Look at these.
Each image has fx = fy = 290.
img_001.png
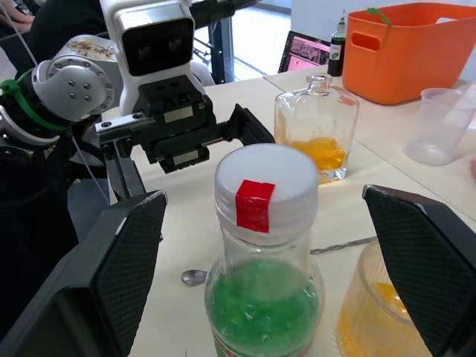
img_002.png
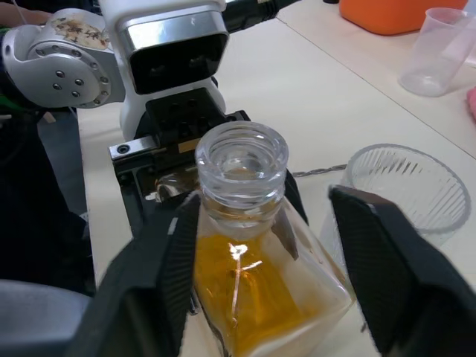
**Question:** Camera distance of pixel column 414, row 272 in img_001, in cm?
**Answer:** Roughly 7.5 cm

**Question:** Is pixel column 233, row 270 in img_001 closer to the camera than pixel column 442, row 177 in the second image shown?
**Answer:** Yes

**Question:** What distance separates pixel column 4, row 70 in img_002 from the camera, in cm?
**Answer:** Roughly 19.0 cm

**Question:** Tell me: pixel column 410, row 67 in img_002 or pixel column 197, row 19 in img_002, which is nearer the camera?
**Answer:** Pixel column 197, row 19 in img_002

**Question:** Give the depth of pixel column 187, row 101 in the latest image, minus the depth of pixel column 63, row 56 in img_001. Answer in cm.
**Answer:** -10.5 cm

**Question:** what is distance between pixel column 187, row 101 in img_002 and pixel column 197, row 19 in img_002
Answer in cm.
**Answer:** Roughly 4.7 cm

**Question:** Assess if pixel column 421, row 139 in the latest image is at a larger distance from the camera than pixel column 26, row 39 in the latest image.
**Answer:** Yes

